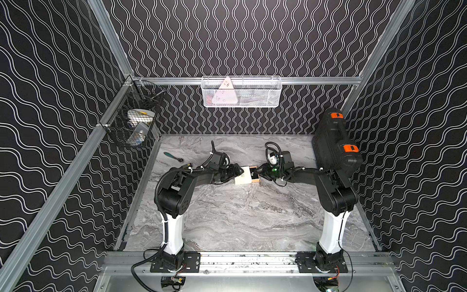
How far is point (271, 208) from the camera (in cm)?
91.5
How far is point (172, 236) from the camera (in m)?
0.597
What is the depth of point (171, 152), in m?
1.138
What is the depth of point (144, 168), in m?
1.108
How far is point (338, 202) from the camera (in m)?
0.538
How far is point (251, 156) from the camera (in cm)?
112.2
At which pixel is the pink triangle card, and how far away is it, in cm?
(226, 94), 87.8 cm
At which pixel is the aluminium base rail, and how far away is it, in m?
(117, 263), 0.772 m
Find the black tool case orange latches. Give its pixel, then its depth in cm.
(339, 155), 81.4 cm
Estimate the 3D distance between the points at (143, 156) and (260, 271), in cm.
88.3
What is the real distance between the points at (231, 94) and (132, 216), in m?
0.788
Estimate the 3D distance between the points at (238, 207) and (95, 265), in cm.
63.0
